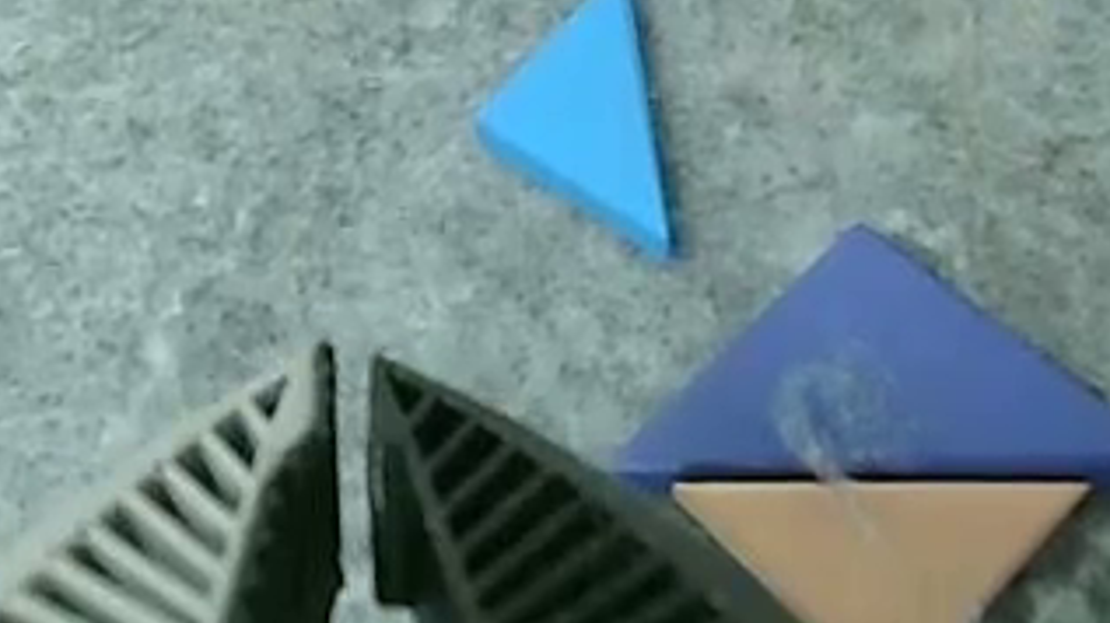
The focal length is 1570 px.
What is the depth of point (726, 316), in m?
0.204
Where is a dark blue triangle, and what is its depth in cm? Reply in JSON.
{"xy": [894, 386], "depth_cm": 18.8}
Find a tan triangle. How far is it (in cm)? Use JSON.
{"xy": [891, 561], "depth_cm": 17.7}
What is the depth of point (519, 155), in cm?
22.1
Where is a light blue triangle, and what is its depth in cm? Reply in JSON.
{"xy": [586, 127], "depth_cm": 22.1}
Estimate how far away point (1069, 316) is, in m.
0.201
